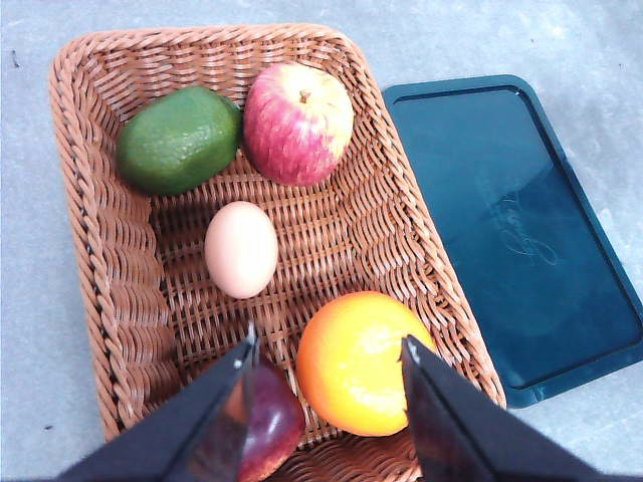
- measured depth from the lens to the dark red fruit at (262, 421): 0.21m
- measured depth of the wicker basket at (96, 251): 0.23m
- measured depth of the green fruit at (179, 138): 0.26m
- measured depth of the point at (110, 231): 0.25m
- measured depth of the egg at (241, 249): 0.26m
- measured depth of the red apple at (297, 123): 0.27m
